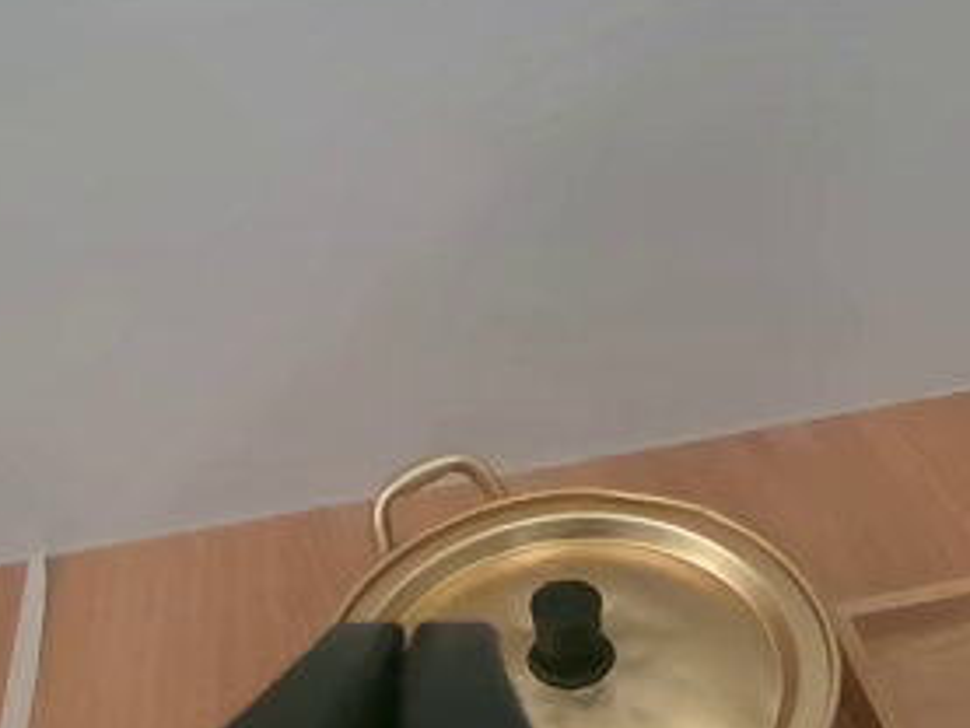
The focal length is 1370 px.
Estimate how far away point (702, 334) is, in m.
0.63
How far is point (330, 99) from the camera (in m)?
0.53
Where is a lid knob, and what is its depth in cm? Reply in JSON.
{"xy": [576, 656], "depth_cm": 42.3}
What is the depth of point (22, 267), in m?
0.55
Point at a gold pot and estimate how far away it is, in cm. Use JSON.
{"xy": [667, 649], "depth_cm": 43.7}
